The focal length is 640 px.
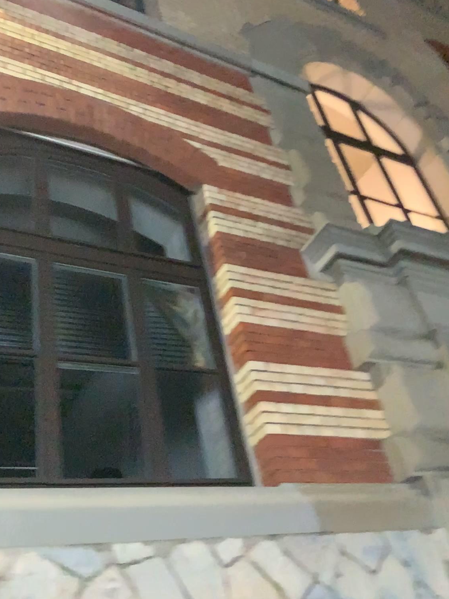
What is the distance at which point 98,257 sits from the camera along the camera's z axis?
4.11m

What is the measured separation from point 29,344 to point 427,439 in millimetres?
2489

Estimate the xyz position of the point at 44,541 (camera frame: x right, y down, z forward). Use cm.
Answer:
(-71, 95, 255)

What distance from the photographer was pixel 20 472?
3080mm

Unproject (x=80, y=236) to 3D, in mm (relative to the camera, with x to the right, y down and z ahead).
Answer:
(-946, -415, 4201)

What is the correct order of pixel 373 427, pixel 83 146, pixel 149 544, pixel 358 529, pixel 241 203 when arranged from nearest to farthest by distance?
1. pixel 149 544
2. pixel 358 529
3. pixel 373 427
4. pixel 83 146
5. pixel 241 203

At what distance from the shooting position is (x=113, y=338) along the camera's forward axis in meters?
3.89

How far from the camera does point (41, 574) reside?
2470 millimetres

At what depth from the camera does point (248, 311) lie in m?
4.24

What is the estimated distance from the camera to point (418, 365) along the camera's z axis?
4416 millimetres

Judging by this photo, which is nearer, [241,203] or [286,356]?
[286,356]

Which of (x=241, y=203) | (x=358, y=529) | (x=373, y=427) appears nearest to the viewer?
(x=358, y=529)

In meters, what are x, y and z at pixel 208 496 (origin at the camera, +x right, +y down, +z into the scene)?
(-0.07, 0.94, 3.06)

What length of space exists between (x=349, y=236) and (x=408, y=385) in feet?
4.01

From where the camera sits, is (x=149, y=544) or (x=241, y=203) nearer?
(x=149, y=544)

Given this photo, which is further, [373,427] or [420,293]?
[420,293]

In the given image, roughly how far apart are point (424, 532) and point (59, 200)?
309 cm

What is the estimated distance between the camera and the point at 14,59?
452cm

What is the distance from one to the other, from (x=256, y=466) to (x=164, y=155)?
7.99 ft

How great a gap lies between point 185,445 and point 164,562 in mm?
1429

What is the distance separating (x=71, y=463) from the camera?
3.38 m

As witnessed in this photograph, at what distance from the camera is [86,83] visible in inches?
191

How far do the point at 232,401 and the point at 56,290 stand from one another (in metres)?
1.24
